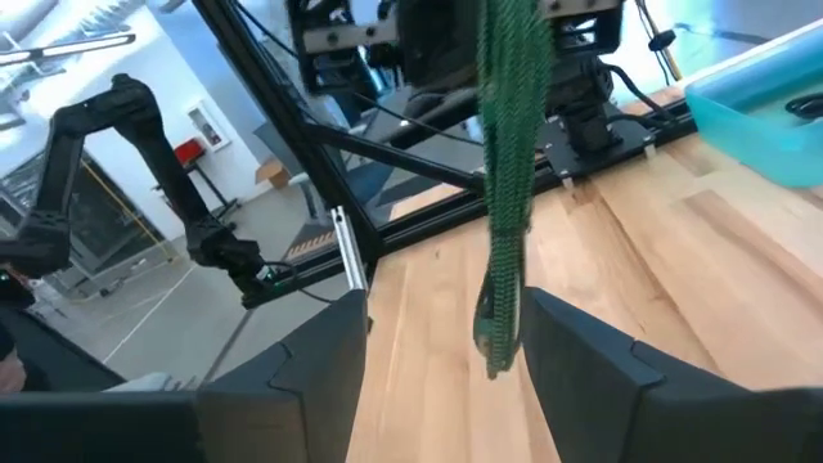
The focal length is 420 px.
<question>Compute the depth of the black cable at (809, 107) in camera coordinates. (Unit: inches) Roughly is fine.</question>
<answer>17</answer>
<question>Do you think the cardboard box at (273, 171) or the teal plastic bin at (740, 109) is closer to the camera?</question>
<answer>teal plastic bin</answer>
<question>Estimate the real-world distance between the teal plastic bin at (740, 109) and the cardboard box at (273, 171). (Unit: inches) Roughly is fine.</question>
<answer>209</answer>
